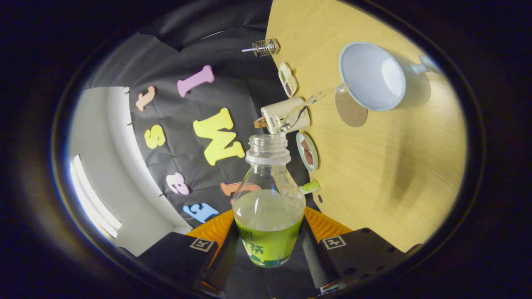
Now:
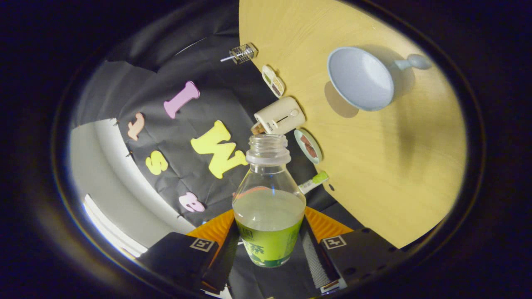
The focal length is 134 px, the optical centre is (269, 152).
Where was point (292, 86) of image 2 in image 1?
[304, 87]
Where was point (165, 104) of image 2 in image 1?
[179, 82]
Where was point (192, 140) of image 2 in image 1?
[194, 122]
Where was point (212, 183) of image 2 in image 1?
[203, 168]
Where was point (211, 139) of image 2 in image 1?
[213, 124]
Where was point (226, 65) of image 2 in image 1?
[246, 56]
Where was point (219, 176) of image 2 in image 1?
[212, 163]
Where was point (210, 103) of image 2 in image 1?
[221, 90]
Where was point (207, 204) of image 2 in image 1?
[192, 189]
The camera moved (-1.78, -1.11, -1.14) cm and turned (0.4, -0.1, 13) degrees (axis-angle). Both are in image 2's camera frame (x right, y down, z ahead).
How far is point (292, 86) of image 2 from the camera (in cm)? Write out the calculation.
In image 1: (304, 87)
Lens distortion: too large to triangulate
Depth by eye ≈ 46.8 cm
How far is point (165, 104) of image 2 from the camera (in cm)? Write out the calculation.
In image 1: (179, 82)
Lens distortion: too large to triangulate
Depth by eye ≈ 67.1 cm
